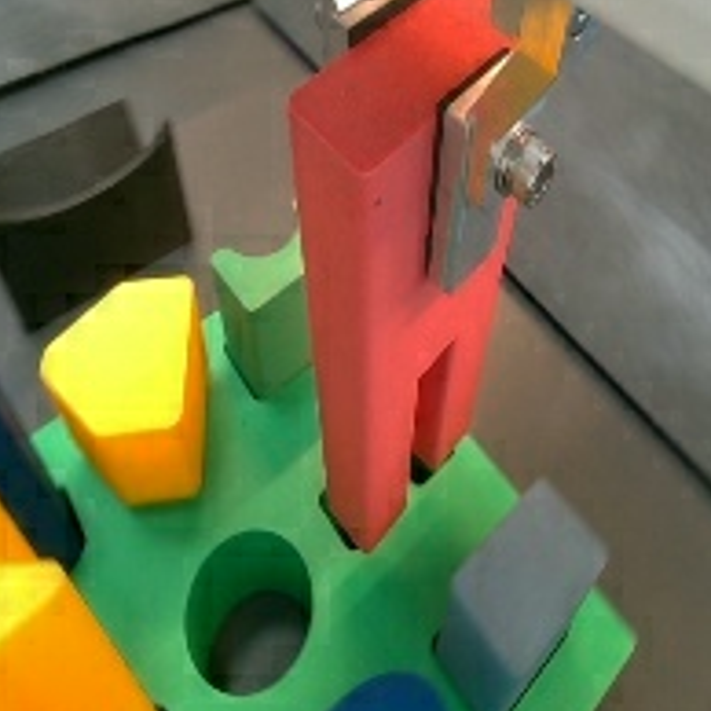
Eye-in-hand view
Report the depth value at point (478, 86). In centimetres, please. 11.4 cm
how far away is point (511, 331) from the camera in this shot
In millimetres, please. 380 mm
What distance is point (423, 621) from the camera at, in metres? 0.239 m
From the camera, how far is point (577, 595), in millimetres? 193 mm
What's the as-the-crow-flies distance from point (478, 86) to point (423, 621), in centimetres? 17.6 cm
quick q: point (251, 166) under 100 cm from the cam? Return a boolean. True
